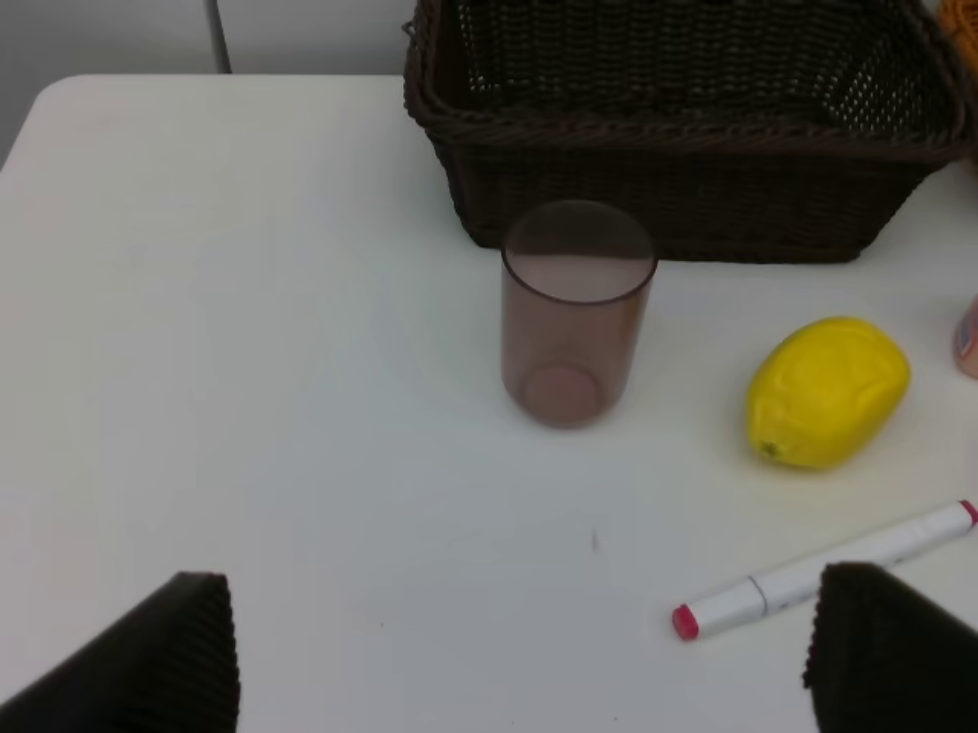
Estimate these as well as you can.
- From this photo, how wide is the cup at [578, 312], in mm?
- around 62 millimeters
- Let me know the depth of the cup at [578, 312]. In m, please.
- around 0.380 meters
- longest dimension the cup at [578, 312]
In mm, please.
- around 110 millimeters
